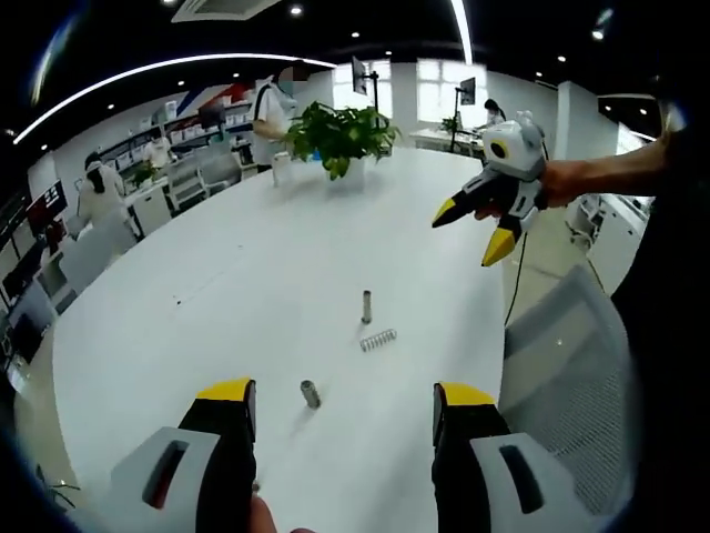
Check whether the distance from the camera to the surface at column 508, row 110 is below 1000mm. nope
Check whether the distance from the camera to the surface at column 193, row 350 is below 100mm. nope
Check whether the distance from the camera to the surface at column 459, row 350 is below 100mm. nope
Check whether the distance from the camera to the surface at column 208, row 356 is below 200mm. nope
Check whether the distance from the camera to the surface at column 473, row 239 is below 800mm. yep
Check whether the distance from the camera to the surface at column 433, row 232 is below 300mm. nope
